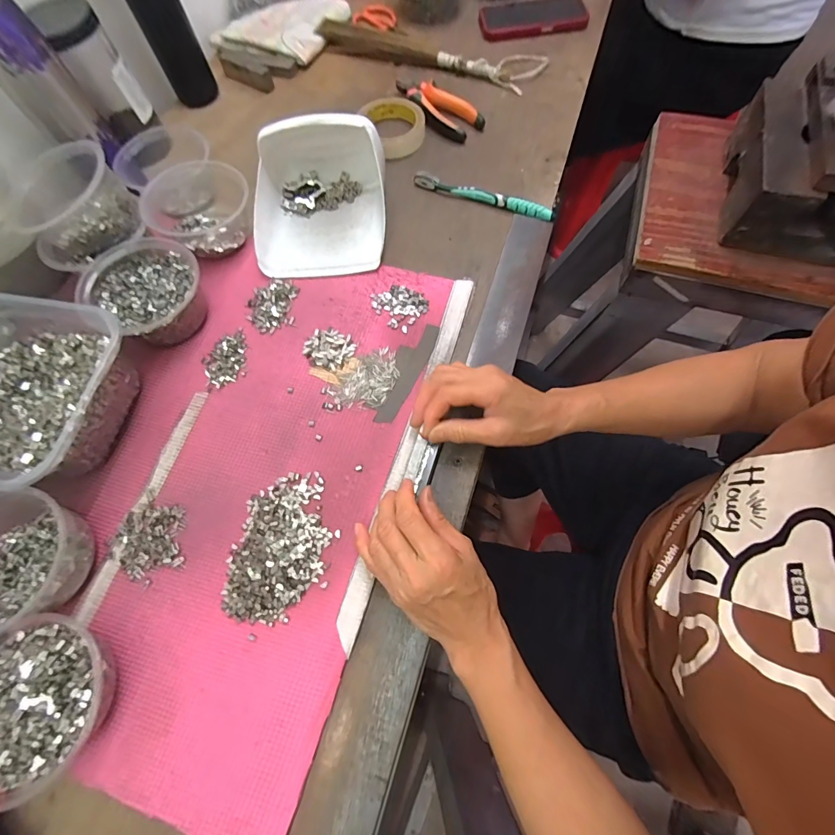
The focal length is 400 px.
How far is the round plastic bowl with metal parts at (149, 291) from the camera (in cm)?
43.3
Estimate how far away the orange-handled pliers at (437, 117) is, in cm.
57.0
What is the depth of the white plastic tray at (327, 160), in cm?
46.6
